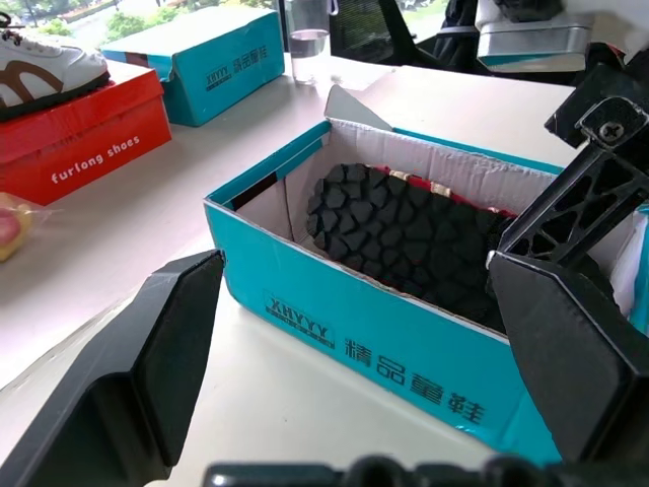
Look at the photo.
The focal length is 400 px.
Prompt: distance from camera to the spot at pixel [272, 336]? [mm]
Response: Around 239 millimeters.

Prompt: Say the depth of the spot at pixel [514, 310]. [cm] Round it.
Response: Roughly 9 centimeters.

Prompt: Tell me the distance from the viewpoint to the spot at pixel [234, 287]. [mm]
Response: It's about 240 millimeters away.

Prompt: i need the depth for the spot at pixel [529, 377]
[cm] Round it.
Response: Somewhere near 8 centimeters.

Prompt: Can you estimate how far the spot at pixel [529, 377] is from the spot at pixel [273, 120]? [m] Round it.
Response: approx 0.47 meters

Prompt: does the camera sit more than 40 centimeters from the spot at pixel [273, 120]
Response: Yes.

